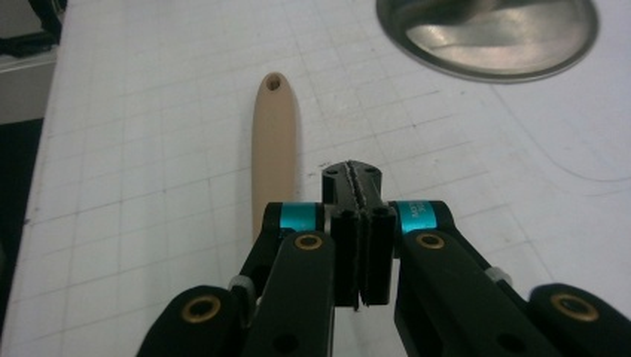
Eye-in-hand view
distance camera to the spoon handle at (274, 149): 6.3 inches
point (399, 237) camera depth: 3.1 inches
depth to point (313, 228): 3.3 inches
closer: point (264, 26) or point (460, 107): Point (460, 107)
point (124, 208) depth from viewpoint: 6.6 inches
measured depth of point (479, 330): 1.9 inches
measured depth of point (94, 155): 7.4 inches
